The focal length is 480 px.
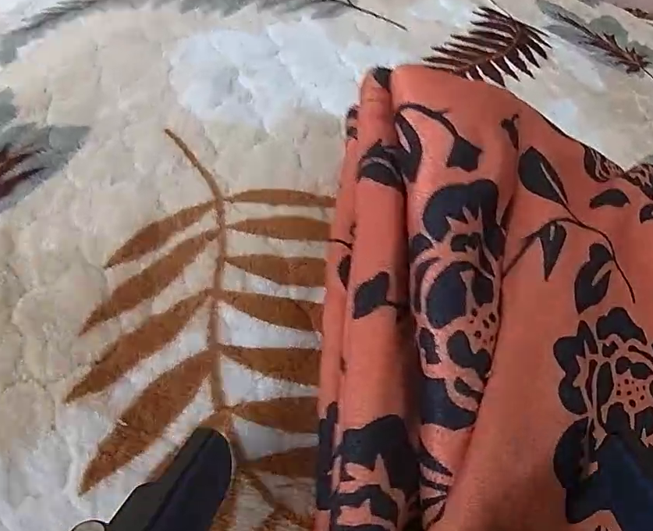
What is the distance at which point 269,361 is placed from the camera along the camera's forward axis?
0.467 ft

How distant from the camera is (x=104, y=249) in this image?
15.2 centimetres

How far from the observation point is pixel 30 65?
0.195m

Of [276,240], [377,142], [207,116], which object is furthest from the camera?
[207,116]

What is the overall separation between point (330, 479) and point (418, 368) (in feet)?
0.111

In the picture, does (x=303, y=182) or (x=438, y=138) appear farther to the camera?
(x=303, y=182)

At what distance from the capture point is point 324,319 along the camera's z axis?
0.142 metres

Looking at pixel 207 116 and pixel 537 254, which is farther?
pixel 207 116

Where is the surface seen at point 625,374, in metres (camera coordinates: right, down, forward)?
(0.087, 0.031, 0.118)

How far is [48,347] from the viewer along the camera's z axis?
12.9 centimetres

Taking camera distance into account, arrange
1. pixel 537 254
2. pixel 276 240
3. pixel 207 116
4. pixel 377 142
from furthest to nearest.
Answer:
pixel 207 116 → pixel 276 240 → pixel 377 142 → pixel 537 254

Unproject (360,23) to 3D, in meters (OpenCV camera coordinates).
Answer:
(0.015, -0.147, 0.266)

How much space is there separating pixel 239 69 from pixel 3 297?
0.149 meters

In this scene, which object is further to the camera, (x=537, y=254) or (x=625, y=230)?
(x=625, y=230)

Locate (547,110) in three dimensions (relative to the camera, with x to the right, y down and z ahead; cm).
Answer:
(13.5, -10.1, 26.8)

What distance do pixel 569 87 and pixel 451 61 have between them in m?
0.095

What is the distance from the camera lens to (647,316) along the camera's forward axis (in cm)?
13.2

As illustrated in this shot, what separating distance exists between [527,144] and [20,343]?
178 mm

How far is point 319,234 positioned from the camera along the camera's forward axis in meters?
0.176

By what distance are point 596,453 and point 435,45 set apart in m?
0.256

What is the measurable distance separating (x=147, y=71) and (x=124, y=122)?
38 millimetres

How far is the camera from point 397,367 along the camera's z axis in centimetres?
11.0

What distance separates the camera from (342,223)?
5.92 inches
